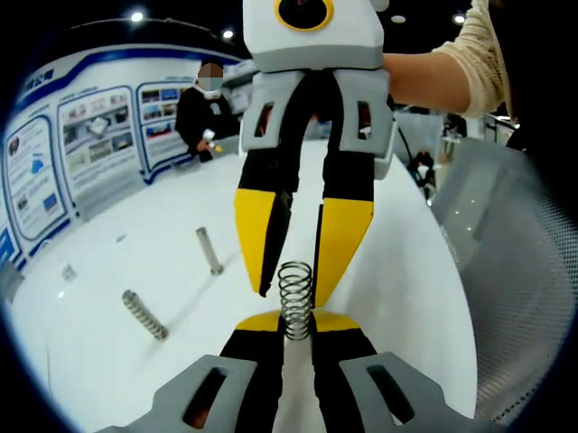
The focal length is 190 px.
How much deeper does the spot at <419, 207> sit in the image than the spot at <250, 212>?
~0.21 m
What's the range from the camera to the spot at <257, 78>?
~0.10 m
Does the camera see the spot at <342, 79> from a shorter distance than the spot at <405, 253>? True or false?
true
If you stretched a string from the spot at <250, 212> straight to the spot at <257, 78>, how long would it be?
~0.09 m
Depth estimate for the spot at <137, 146>, please.
~1.45 m
